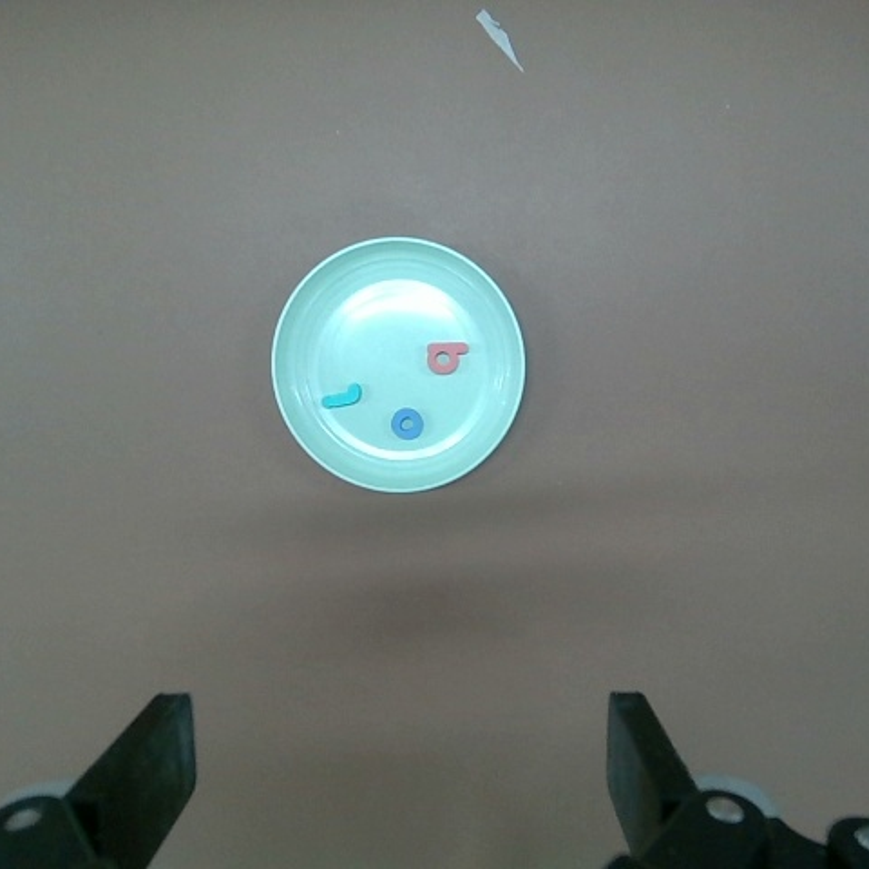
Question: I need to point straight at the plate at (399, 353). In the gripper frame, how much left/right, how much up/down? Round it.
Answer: Move the gripper 3 cm to the left and 10 cm up.

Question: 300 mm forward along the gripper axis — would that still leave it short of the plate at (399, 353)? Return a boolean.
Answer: true

